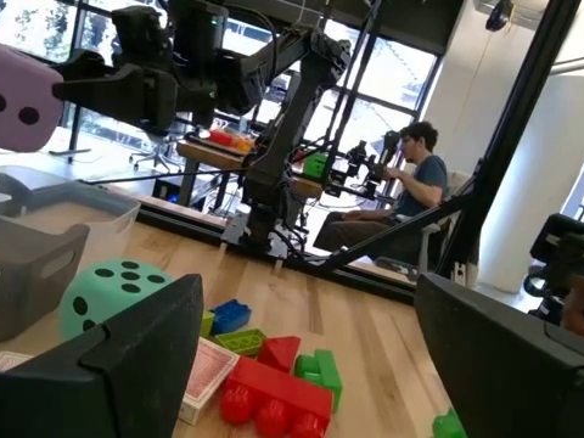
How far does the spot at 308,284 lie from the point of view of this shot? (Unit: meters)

0.695

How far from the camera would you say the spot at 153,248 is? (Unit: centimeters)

63.3

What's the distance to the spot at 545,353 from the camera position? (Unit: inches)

2.5

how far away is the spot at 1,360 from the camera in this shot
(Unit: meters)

0.317

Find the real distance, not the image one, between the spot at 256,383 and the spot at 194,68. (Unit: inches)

14.6

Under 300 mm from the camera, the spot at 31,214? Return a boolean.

false

